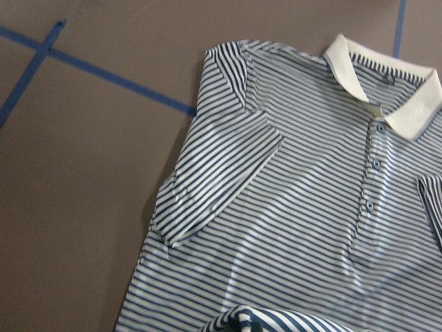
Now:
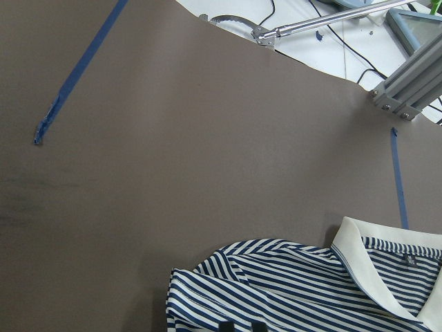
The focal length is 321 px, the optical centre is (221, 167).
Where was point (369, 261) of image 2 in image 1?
[350, 66]
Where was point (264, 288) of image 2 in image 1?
[264, 72]
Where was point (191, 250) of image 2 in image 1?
[214, 40]
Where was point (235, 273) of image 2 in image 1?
[244, 58]
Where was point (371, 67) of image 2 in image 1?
out of view
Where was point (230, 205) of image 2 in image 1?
[246, 17]
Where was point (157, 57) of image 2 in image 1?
out of view
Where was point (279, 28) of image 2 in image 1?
out of view
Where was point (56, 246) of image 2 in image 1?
[123, 21]
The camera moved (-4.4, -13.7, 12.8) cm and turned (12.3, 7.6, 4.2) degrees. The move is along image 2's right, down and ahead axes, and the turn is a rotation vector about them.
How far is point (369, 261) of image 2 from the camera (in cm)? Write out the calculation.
Match in image 1: (350, 66)
Lens distortion: small
With the camera's turn undone = (350, 66) rotated by (-12.3, -7.6, -4.2) degrees = (294, 134)
Disparity in y = 134 - 261 = -127 px
Pixels from centre = 134 - 167 = -33 px
Depth = (focal length * move down - pixels from centre * move ahead) / disparity = (321 * (-13.7) - (-33) * 12.8) / (-127) = (-4397.7 - (-422.4)) / (-127) = -3975.3 / (-127) = 31.3 cm
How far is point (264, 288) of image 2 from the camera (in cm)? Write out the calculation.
Match in image 1: (264, 72)
Lens distortion: small
With the camera's turn undone = (264, 72) rotated by (-12.3, -7.6, -4.2) degrees = (216, 143)
Disparity in y = 143 - 288 = -145 px
Pixels from centre = 143 - 167 = -24 px
Depth = (focal length * move down - pixels from centre * move ahead) / disparity = (321 * (-13.7) - (-24) * 12.8) / (-145) = (-4397.7 - (-307.2)) / (-145) = -4090.5 / (-145) = 28.2 cm
